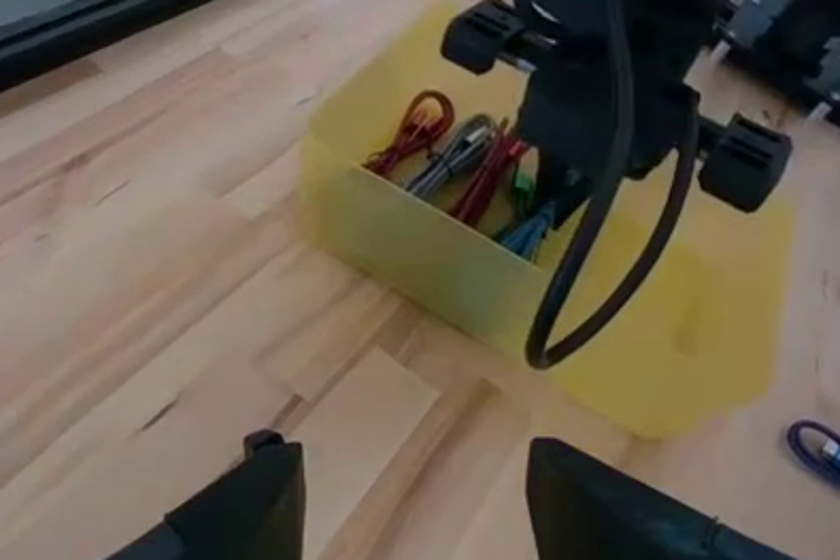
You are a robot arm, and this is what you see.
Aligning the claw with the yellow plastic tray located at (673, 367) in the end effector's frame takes 133 millimetres to the right and 59 millimetres down.
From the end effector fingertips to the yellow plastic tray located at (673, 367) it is 250 millimetres.
